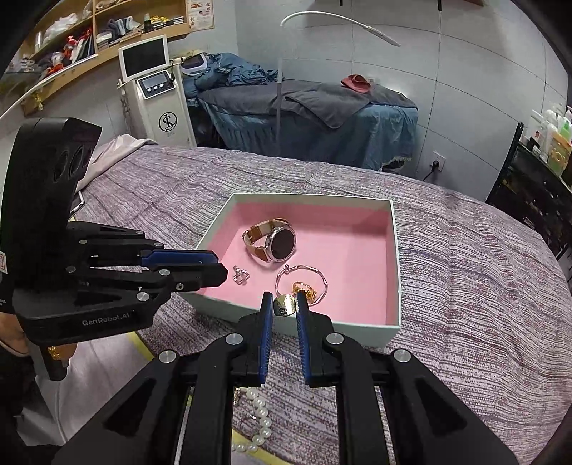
**What's the distance to pixel (359, 171) from the camera position?**
369 mm

**How far is the watch from where the picture was taken?**
230 mm

**Estimate the distance between the camera and pixel (130, 365).**
167 mm

